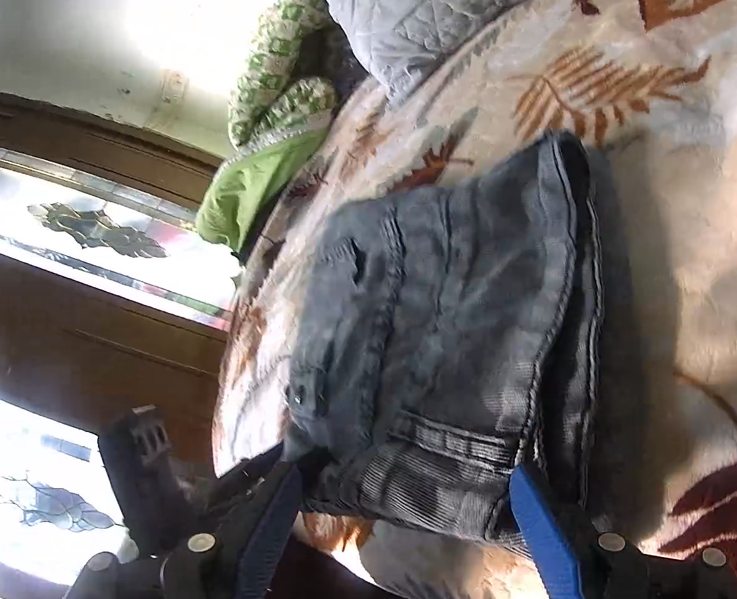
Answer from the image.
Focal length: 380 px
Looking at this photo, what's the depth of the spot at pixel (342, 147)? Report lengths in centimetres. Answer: That's 62.6 centimetres.
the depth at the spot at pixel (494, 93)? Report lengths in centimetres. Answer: It's roughly 29.7 centimetres from the lens.
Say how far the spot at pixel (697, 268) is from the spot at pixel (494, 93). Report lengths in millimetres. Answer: Somewhere around 260 millimetres.
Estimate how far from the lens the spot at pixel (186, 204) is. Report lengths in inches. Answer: It's roughly 46.0 inches from the lens.
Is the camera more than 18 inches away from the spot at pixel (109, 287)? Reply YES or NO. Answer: YES
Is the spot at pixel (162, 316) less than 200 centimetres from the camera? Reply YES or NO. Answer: YES
